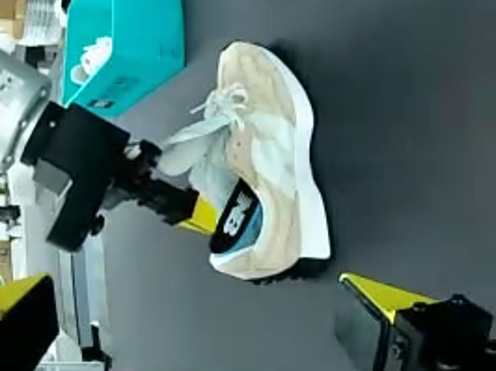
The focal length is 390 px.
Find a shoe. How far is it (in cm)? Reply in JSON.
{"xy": [248, 150], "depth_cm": 39.0}
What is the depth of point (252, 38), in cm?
53.3
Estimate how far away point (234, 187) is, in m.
0.401
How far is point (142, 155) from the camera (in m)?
0.321
